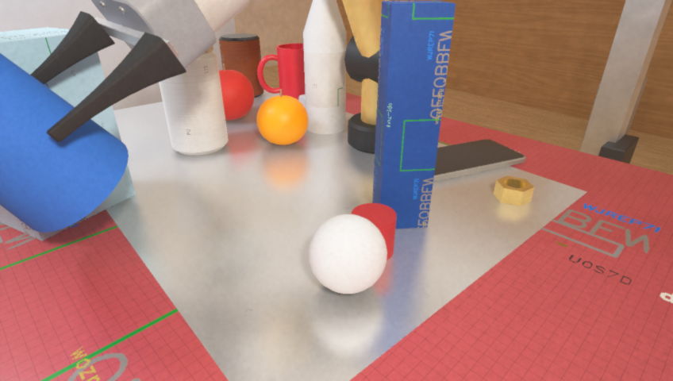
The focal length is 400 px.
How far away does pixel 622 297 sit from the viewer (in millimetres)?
293

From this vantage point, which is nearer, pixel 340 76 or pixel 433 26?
pixel 433 26

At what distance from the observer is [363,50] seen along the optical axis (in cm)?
48.1

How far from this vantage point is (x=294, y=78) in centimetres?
69.5

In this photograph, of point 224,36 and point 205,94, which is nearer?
point 205,94

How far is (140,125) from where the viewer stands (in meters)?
0.633

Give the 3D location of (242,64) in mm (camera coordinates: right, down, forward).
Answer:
(-172, -230, 735)

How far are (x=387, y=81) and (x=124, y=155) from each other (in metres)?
0.210

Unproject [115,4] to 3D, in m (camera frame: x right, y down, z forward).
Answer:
(-0.154, -0.130, 0.280)

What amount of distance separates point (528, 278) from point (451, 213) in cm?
10.2

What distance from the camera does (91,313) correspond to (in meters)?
0.278

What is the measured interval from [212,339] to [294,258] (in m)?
0.095

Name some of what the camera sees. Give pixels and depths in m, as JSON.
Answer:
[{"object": "can", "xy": [242, 56], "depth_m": 0.728}, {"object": "jar", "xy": [196, 107], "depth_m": 0.493}, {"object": "phone", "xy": [473, 159], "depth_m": 0.493}, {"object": "nut", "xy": [512, 193], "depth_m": 0.405}]

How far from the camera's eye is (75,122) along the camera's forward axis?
0.252m

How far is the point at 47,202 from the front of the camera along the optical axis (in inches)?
10.62

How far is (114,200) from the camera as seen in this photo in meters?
0.408

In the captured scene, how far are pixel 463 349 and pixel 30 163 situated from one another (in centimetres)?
29.6
